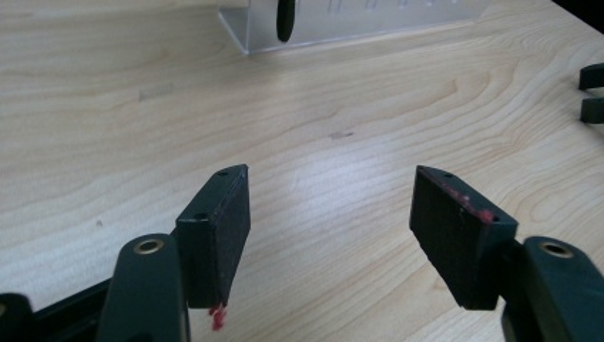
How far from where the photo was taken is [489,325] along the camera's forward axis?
0.684 feet

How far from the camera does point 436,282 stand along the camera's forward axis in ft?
0.716

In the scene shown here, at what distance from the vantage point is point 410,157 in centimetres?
27.4

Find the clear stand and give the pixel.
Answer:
[356,22]
